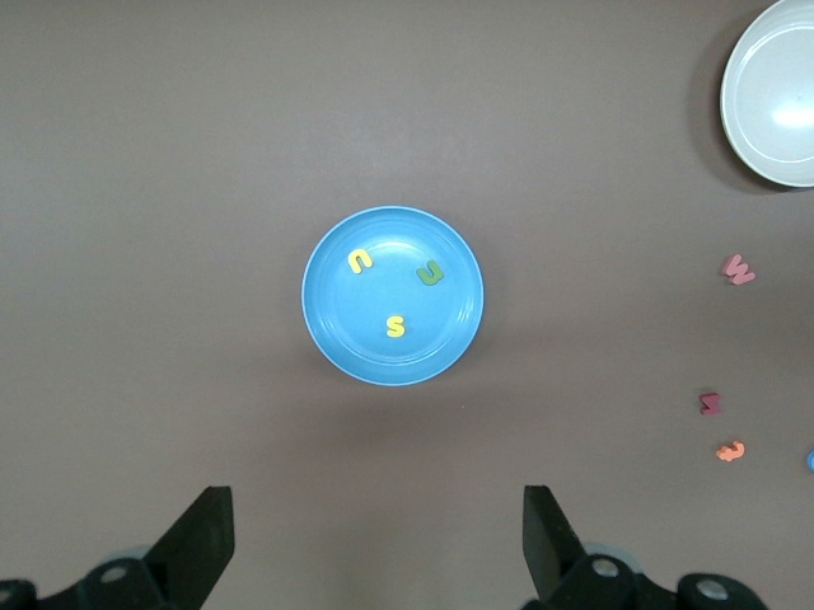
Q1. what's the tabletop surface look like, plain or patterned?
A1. plain, no obvious pattern

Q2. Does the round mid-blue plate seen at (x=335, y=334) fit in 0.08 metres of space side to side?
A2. nope

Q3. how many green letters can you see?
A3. There is one green letter.

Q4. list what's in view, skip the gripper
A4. two plates, small colorful letter pieces, partial blue item at right edge

